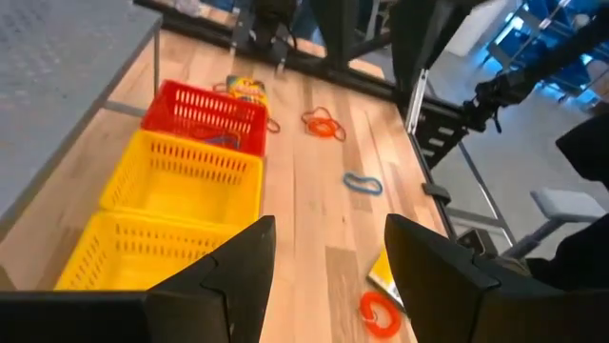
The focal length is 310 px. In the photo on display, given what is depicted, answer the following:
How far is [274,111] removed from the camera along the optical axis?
577 mm

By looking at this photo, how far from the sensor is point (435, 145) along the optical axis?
34.19 inches

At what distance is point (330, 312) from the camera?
1.168 feet

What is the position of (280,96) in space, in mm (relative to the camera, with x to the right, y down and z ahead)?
(-53, -156, 619)

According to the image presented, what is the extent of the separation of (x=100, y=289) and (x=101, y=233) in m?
0.05

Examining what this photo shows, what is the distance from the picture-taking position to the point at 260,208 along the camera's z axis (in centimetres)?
41.8

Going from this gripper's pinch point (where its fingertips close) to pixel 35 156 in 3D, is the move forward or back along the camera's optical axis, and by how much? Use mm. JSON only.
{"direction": "forward", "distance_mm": 81}

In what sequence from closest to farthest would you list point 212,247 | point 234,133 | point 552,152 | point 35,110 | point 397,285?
point 397,285 → point 35,110 → point 212,247 → point 234,133 → point 552,152

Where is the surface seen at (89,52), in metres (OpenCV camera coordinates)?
(-0.193, -0.108, 0.272)

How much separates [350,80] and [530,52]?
4512 millimetres

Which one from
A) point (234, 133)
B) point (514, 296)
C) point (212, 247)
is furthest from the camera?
point (234, 133)

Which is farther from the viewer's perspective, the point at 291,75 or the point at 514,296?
the point at 291,75

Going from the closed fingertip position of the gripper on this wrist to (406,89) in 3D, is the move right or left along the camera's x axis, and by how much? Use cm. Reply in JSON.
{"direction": "right", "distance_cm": 5.4}

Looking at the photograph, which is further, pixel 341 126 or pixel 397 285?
pixel 341 126

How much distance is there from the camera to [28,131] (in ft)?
0.65

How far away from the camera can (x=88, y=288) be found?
272mm

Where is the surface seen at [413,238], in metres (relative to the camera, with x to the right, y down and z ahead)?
(0.030, 0.018, 0.085)

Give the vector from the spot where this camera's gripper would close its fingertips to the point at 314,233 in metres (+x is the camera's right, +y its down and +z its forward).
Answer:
(0.001, 0.062, 0.313)

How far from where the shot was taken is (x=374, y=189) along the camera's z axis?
1.738 feet

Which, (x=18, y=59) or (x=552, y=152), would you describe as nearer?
(x=18, y=59)

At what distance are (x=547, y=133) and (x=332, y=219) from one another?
4.36 metres

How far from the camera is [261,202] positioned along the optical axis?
1.397 ft

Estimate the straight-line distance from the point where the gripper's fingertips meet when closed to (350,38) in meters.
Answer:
0.11

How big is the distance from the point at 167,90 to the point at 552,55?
2.639 ft

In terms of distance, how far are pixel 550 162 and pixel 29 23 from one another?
3.95m

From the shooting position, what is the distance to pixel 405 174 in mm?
592

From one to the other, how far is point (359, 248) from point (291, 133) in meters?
0.23
